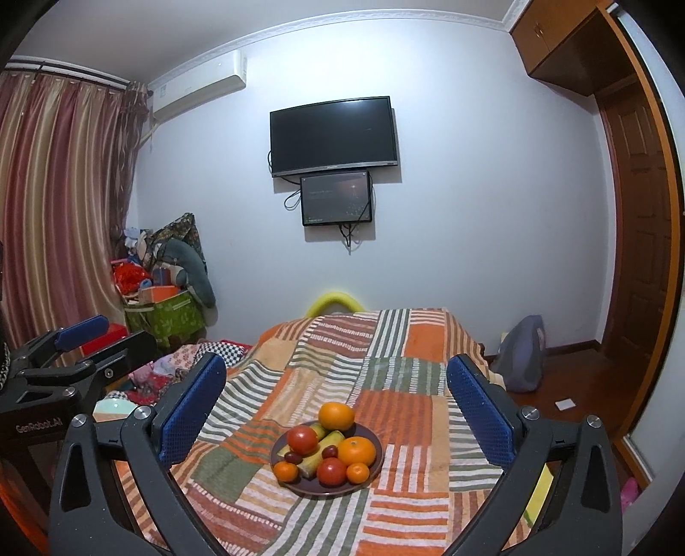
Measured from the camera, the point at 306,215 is 1.4 meters away.
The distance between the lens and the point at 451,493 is 0.3 meters.
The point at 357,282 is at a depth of 1.6 meters.
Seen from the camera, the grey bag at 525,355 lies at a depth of 1.2 meters.
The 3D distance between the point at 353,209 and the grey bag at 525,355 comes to 1.3 meters.
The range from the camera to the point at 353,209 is 1.4 meters.
